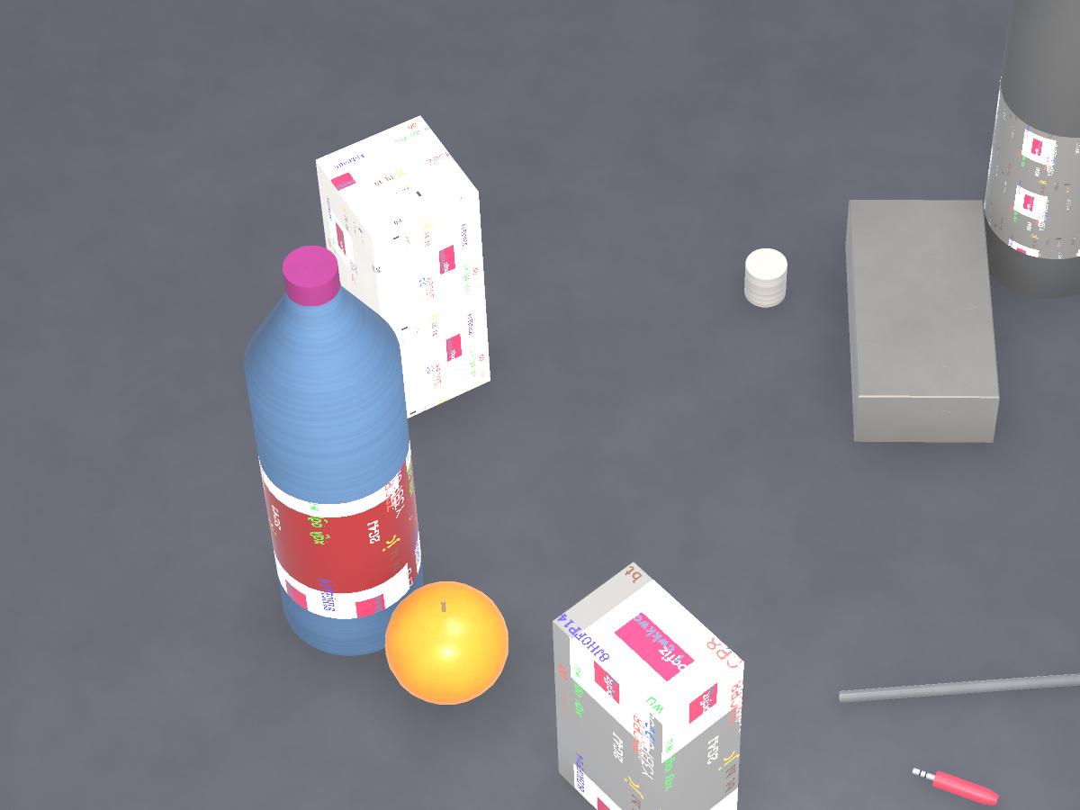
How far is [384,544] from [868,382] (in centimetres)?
34.2

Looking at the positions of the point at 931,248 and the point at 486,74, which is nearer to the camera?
the point at 931,248

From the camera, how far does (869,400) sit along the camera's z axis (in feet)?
6.200

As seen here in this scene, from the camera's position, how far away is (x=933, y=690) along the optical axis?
179.8cm

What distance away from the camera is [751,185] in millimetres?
2064

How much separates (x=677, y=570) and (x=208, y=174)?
466 millimetres

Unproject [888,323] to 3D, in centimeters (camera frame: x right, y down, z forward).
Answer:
(22.4, -5.2, 192.3)

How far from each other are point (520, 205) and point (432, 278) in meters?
0.218

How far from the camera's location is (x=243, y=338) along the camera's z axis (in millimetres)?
1991

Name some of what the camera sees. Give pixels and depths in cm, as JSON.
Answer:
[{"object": "cylinder", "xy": [765, 277], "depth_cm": 197.5}, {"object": "box", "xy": [921, 321], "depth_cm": 192.3}]

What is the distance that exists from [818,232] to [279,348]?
52.3 centimetres

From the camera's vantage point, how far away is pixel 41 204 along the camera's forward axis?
2071 millimetres

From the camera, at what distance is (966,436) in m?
1.916

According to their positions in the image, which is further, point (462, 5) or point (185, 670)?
point (462, 5)

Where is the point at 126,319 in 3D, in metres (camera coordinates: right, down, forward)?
(-0.276, -0.057, 2.005)

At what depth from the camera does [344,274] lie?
1892mm

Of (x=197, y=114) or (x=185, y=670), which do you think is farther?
(x=197, y=114)

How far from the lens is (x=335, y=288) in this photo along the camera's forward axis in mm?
1619
